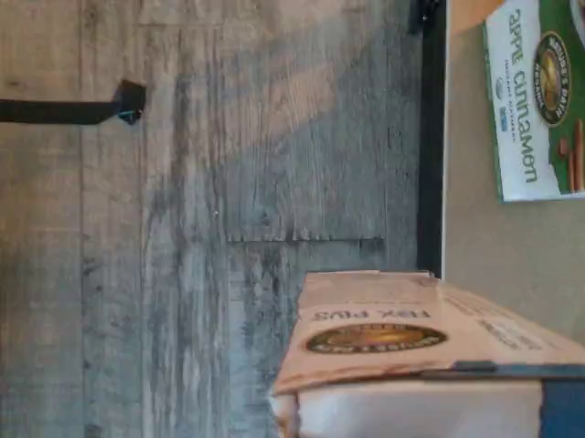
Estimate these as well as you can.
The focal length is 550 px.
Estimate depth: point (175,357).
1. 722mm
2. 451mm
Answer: 2. 451mm
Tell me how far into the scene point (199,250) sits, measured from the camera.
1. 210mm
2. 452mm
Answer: 2. 452mm
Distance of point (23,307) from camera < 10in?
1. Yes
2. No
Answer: 2. No
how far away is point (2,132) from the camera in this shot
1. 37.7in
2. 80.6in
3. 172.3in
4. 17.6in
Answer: 4. 17.6in
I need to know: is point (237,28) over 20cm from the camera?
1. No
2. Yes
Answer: 2. Yes
